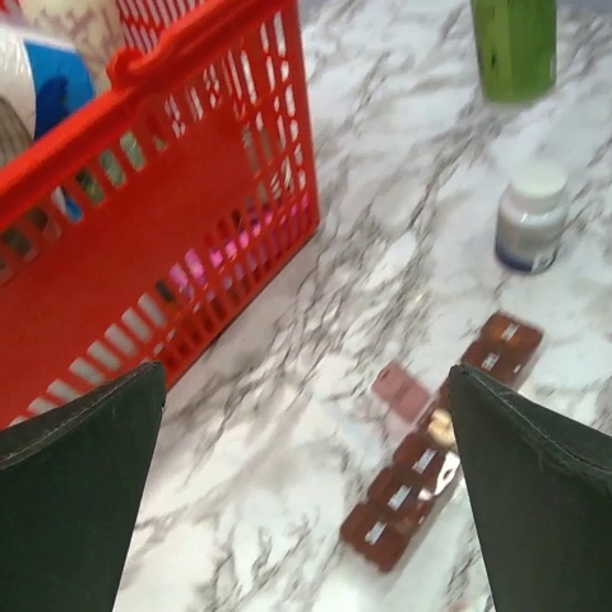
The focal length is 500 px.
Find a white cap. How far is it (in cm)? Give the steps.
Position in the image: (541, 179)
Edge pixels: (529, 212), (544, 160)
Span in pixels = √((544 - 529)² + (212 - 160)²) = 54 px
Actual span ≈ 4.1 cm
Depth = focal length · actual span / span in pixels = 500 · 4.1 / 54 = 38.0 cm
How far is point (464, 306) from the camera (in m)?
0.411
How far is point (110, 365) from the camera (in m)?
0.347
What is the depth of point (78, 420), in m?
0.099
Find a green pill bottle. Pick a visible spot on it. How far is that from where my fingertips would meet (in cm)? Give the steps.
Where the fingertips would meet: at (305, 375), depth ≈ 14.9 cm
Green pill bottle: at (515, 31), depth ≈ 30.4 cm
Ahead = object depth - fingertip depth = 30.4 - 14.9 = 15.5 cm
Right of the fingertips ≈ 12.2 cm
Down from the fingertips ≈ -19.2 cm
Distance = √(ahead² + right² + down²) = √(15.5² + 12.2² + (-19.2)²) = 27.5 cm
